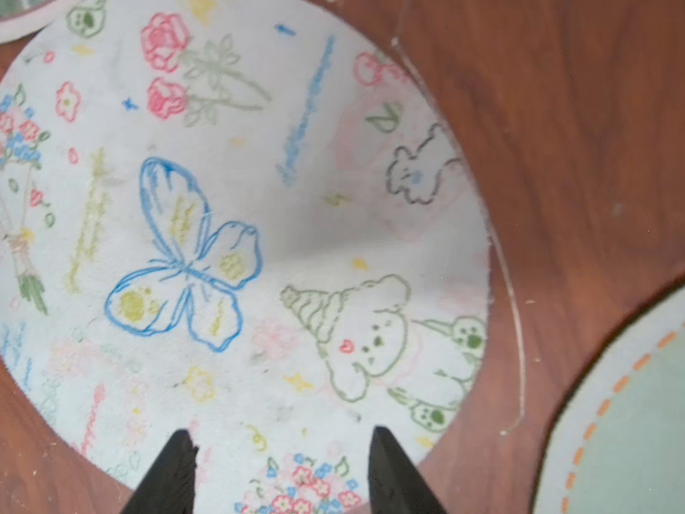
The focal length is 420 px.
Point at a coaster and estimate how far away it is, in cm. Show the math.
Location: (228, 229)
Edges: (29, 398), (424, 98)
Size in the image = √((424 − 29)² + (398 − 98)²) = 496 px
Actual size ≈ 17.4 cm
Depth = focal length × actual size / size in the image = 420 × 17.4 / 496 = 14.7 cm
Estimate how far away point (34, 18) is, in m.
0.14
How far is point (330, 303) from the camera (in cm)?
13.2
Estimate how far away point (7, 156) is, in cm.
14.7
